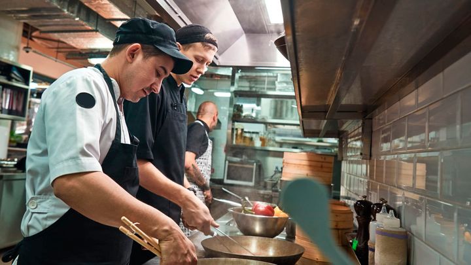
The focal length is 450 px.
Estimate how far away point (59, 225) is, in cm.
135.0
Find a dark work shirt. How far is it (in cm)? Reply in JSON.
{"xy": [161, 138], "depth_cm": 197.0}
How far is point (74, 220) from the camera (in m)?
1.36
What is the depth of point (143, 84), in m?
1.53
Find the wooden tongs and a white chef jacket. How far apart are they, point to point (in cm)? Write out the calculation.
Wooden tongs: at (141, 237), depth: about 127.8 cm
White chef jacket: at (68, 142), depth: about 123.7 cm
Gap in the image plane: about 32.9 cm
Depth gap = 127.8 - 123.7 = 4.1 cm
Straight-line distance = sqrt(gap in the image plane^2 + depth gap^2) = sqrt(32.9^2 + 4.1^2) = 33.2 cm
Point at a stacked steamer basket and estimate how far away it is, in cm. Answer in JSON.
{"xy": [336, 229], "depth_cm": 186.9}
